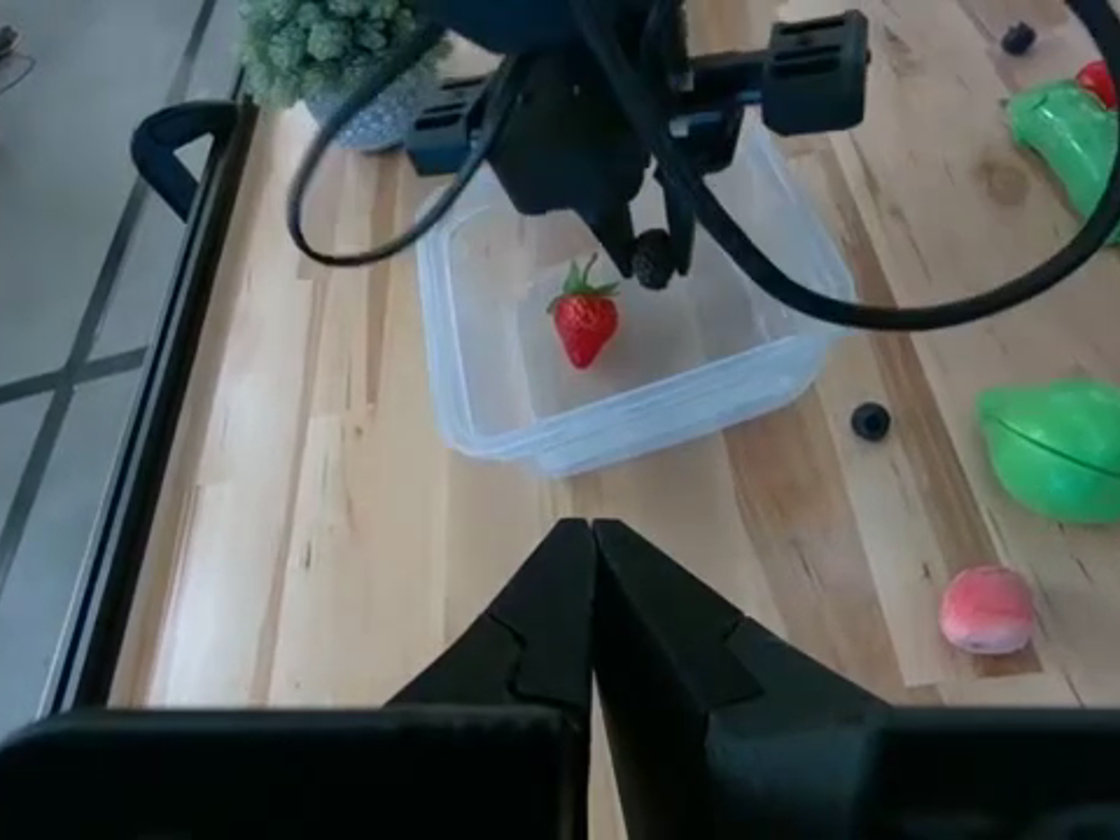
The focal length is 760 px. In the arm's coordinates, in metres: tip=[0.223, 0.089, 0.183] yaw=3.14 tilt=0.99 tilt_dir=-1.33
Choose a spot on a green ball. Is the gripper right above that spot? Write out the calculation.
Green ball: pixel (1069, 449)
Going straight down, the gripper lands at: (755, 779)
Offset right in the picture ≈ 0.118 m
Offset up in the picture ≈ 0.085 m
Picture right, in the arm's axes = (cos(yaw), sin(yaw)) = (cos(3.14), sin(3.14)) = (-1.000, 0.002)
Picture up, in the arm's axes = (-sin(yaw), cos(yaw)) = (-0.002, -1.000)
Move = offset right × picture right + offset up × picture up = 0.118 × (-1.000, 0.002) + 0.085 × (-0.002, -1.000) = (-0.118, -0.085) m
Goal = tip + move = (0.223, 0.089) + (-0.118, -0.085) = (0.105, 0.004) m
Length of the move = √((-0.118)² + (-0.085)²) = 0.145 m
Lined up (within 0.02 m)? 0.145 ≥ 0.02, so no
